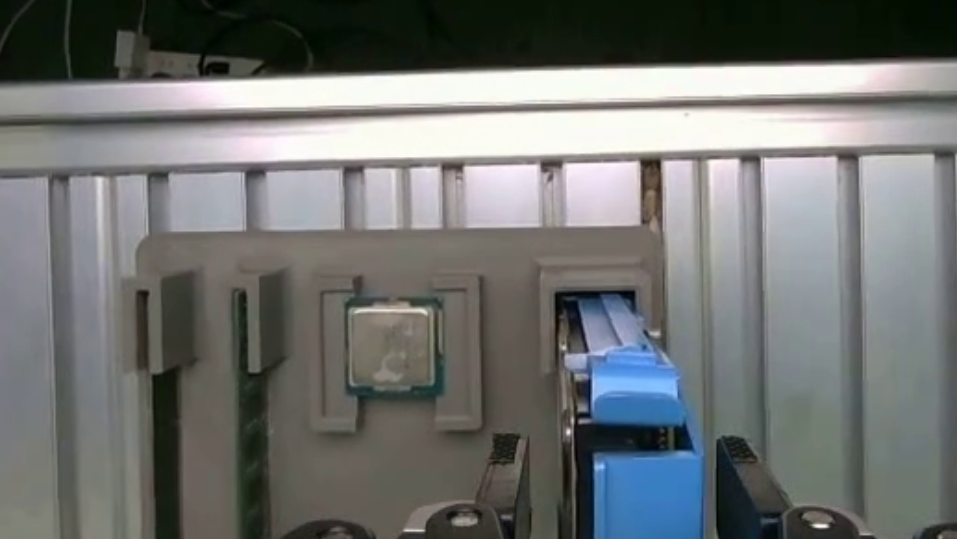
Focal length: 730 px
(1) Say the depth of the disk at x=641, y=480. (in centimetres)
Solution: 13.6cm.
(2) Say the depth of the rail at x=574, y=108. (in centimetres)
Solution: 29.5cm.
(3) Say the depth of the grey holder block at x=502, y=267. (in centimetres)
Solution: 28.6cm.
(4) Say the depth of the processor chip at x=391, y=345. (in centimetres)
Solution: 27.4cm.
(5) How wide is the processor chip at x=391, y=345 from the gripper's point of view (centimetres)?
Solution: 3.6cm.
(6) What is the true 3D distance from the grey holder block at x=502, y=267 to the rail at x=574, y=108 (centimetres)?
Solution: 6.9cm.
